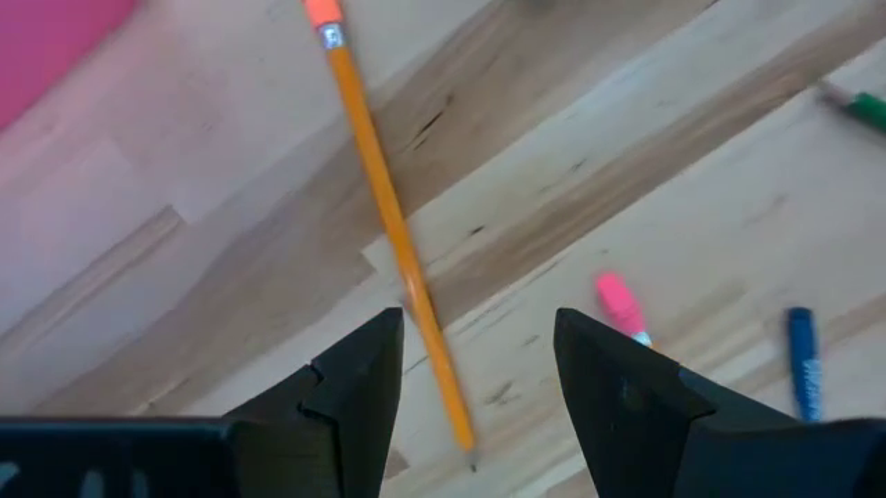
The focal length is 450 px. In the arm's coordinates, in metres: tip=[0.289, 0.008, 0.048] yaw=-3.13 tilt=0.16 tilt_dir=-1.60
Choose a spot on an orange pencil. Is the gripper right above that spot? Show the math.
Orange pencil: at (391, 228)
Spot straight below the gripper: (471, 269)
Gap right in the picture ≈ -0.031 m
Gap up in the picture ≈ 0.017 m
Picture right, in the arm's axes = (cos(yaw), sin(yaw)) = (cos(-3.13), sin(-3.13)) = (-1.000, -0.012)
Picture up, in the arm's axes = (-sin(yaw), cos(yaw)) = (0.012, -1.000)
Move = gap right × picture right + gap up × picture up = -0.031 × (-1.000, -0.012) + 0.017 × (0.012, -1.000) = (0.031, -0.017) m
Target = tip + move = (0.289, 0.008) + (0.031, -0.017) = (0.320, -0.009) m
Length of the move = √(0.031² + (-0.017)²) = 0.035 m
Lined up (within 0.02 m)? 0.035 ≥ 0.02, so no
